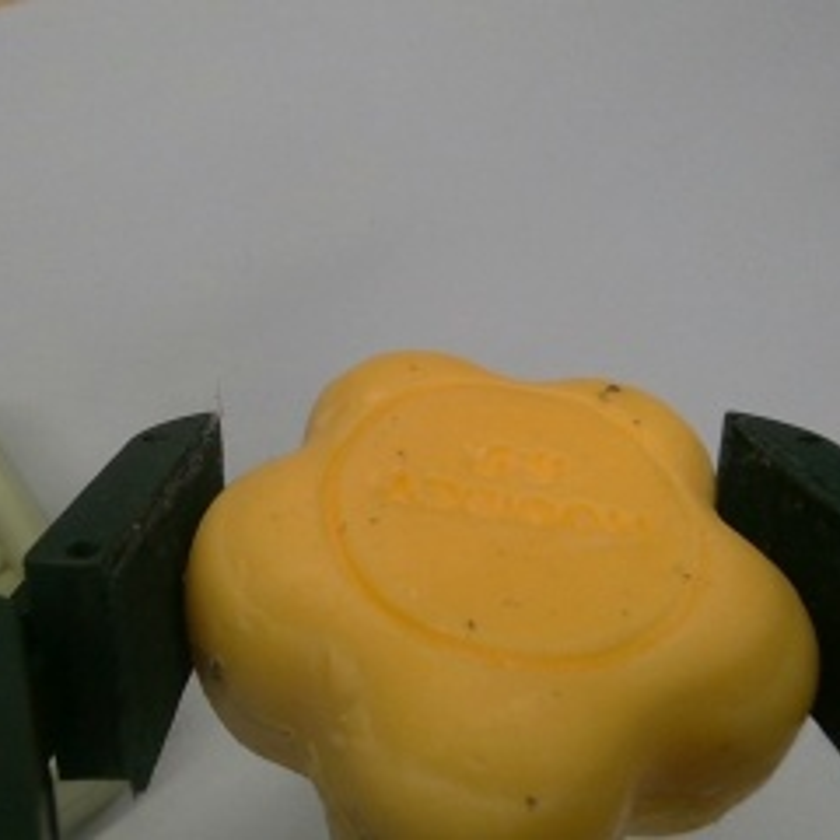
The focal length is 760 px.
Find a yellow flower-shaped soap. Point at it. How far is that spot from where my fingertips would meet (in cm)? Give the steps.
Where the fingertips would meet: pixel (453, 470), depth ≈ 11.4 cm
Yellow flower-shaped soap: pixel (505, 642), depth ≈ 6.4 cm
Forward = object depth - fingertip depth = 6.4 - 11.4 = -5.0 cm
Right of the fingertips ≈ 0.0 cm
Down from the fingertips ≈ 1.1 cm
Distance = √(forward² + right² + down²) = √((-5.0)² + 0.0² + 1.1²) = 5.1 cm
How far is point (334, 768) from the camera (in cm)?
6.3
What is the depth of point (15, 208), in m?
0.27
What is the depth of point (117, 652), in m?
0.07
